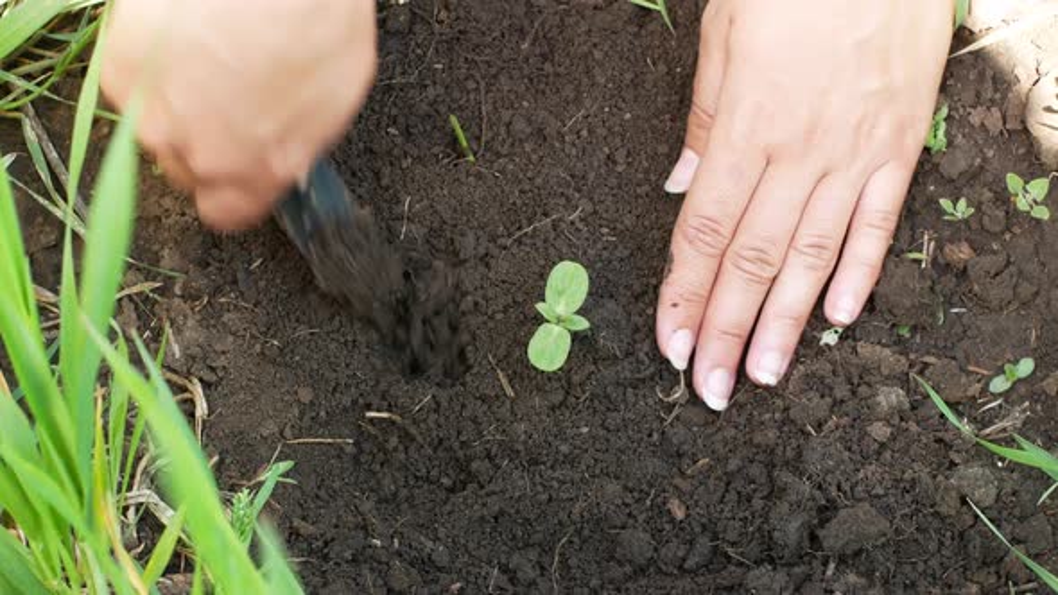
Prompt: To grasp the green grass blade located at (99, 278), what opening width is needed?
Response: about 13 mm

Prompt: will need to grip the small weed sprout located at (560, 316), how wide is it
Response: about 21 mm

Prompt: Between the small weed sprout located at (560, 316) and the green grass blade located at (99, 278), which is nearer the lens?
Response: the green grass blade

